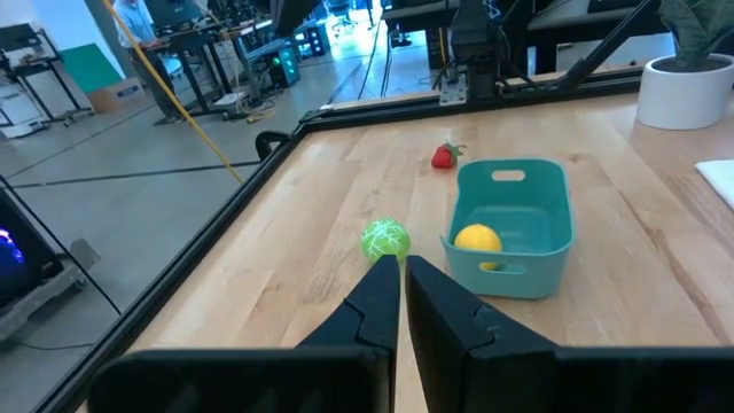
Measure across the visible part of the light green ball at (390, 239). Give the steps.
Real span ≈ 5.0 cm
Edges: (360, 243), (409, 237)
Apparent span = √((409 - 360)² + (243 - 237)²) = 49 px
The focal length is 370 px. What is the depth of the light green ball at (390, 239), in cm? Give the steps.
Depth = focal length · real span / apparent span = 370 · 5.0 / 49 = 37.8 cm
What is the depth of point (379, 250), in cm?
36.9
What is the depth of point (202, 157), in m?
3.589
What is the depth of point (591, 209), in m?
0.398
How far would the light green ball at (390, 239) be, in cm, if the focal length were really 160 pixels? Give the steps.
Depth = focal length · real span / apparent span = 160 · 5.0 / 49 = 16.3 cm
